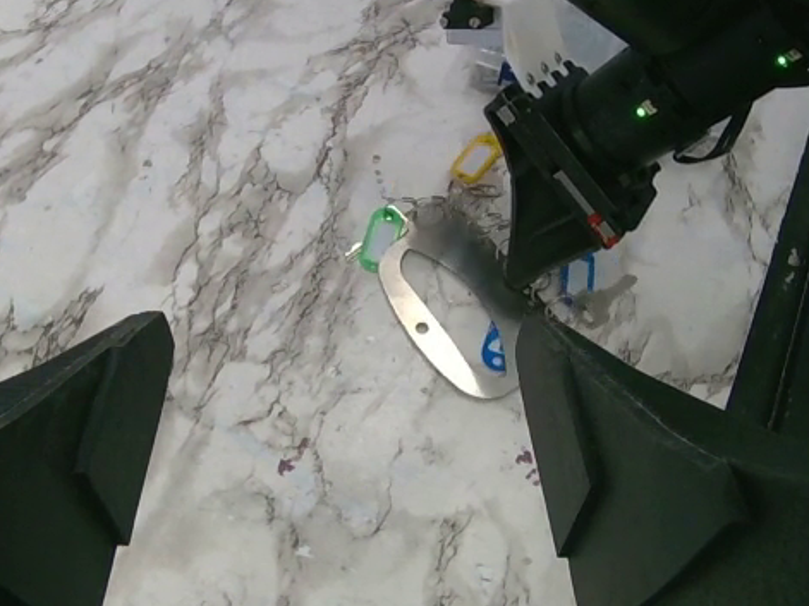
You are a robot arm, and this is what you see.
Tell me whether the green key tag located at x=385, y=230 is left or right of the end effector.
right
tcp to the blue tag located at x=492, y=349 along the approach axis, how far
around 137 mm
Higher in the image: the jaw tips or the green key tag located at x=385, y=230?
the green key tag located at x=385, y=230
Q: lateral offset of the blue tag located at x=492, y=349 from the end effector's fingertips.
right by 80 mm
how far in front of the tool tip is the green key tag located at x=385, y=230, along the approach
around 222 mm
